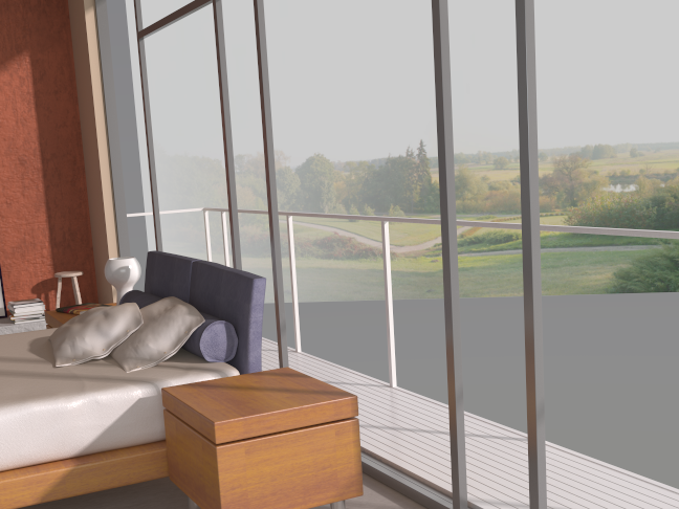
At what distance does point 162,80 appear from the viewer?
994 inches

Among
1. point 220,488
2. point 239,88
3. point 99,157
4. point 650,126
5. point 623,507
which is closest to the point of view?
point 220,488

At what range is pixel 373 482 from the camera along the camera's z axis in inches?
161

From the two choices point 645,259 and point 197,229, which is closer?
point 645,259

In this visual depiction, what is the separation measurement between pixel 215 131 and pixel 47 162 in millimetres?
17262

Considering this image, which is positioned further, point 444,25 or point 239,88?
point 239,88

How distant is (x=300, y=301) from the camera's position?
25148mm

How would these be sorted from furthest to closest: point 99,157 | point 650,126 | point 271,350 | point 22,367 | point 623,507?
point 650,126 > point 99,157 > point 271,350 > point 22,367 > point 623,507

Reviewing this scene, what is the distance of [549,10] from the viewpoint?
906 inches

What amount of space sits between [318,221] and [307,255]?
3.11 ft

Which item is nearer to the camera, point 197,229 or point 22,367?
point 22,367

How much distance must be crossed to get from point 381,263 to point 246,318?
20.5m

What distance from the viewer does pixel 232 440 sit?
3.18m

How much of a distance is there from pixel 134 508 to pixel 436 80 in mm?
2180

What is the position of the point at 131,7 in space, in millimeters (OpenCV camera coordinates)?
(-5579, -6597, 25217)

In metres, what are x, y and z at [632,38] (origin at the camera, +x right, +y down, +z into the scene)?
(6.99, -5.15, 22.68)

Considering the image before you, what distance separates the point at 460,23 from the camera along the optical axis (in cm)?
2347

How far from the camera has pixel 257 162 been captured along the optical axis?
81.9 ft

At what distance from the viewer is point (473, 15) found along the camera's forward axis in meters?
23.4

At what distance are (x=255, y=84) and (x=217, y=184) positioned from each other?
2861mm

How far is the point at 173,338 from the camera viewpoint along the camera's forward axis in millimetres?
4166

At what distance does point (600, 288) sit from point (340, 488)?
21113 millimetres

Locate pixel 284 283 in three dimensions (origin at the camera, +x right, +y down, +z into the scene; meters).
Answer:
(-1.49, 0.79, 25.18)
